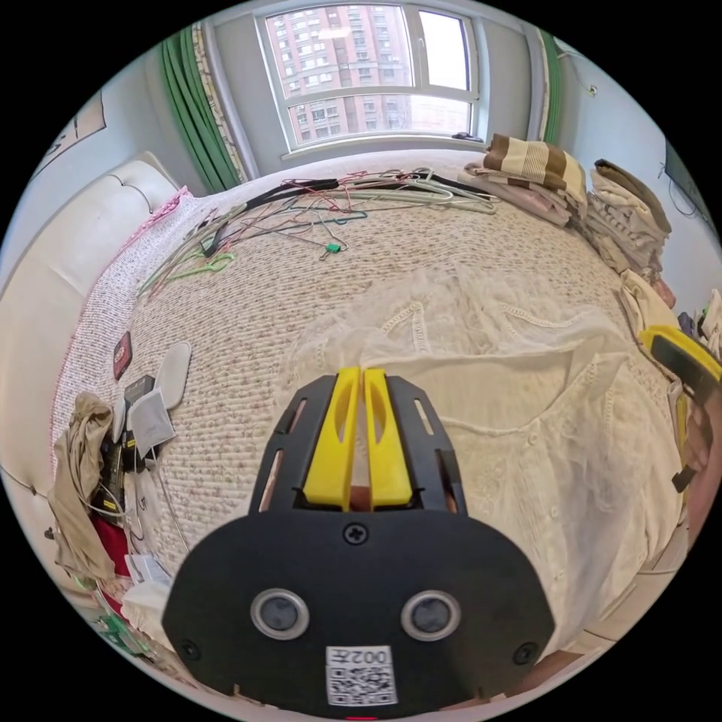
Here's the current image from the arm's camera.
If I drew a straight line from the surface at column 320, row 495 to the surface at column 206, row 258, how long would it be?
I'd say 618 millimetres.

For this image, is the surface at column 283, row 477 less than 100 millimetres away from the camera? Yes or no?
yes

Estimate how far from the lens the surface at column 326, row 240 is.
About 372 millimetres from the camera.

Depth estimate for the surface at column 329, row 493, please.
Roughly 61 millimetres.

Say how far the surface at column 326, row 240 is from the surface at column 283, row 477.
Roughly 425 millimetres.

